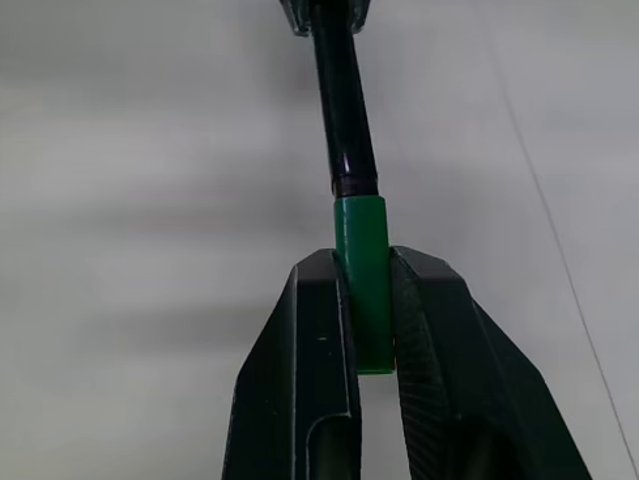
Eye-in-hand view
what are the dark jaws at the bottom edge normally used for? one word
Gripping
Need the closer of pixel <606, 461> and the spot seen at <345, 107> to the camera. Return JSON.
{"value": "spot seen at <345, 107>"}
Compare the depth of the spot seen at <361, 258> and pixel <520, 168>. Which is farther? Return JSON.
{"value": "pixel <520, 168>"}
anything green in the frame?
Yes, there's a green cylindrical section on the black rod.
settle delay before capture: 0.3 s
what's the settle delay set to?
0.3 s
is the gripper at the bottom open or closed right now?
Closed on the rod
